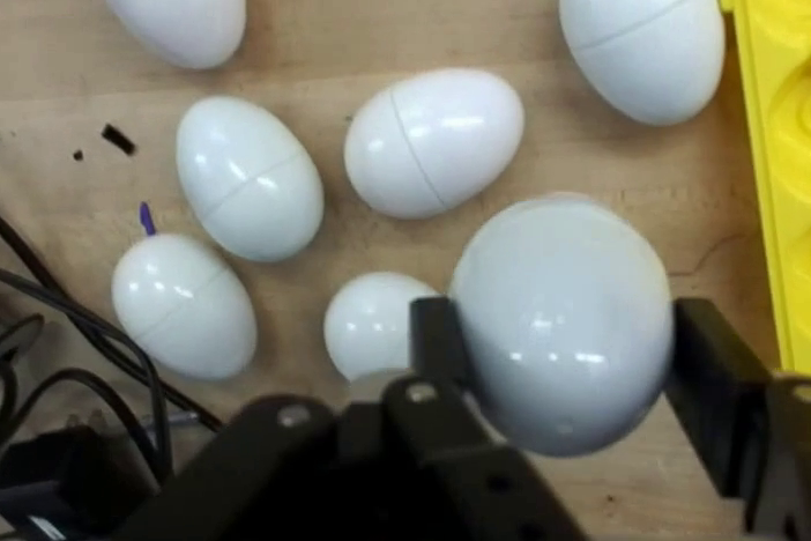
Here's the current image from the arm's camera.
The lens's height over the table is 30.3cm.
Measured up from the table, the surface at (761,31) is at 3.5cm.
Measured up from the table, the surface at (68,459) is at 3.9cm.
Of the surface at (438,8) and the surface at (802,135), the surface at (438,8) is lower.
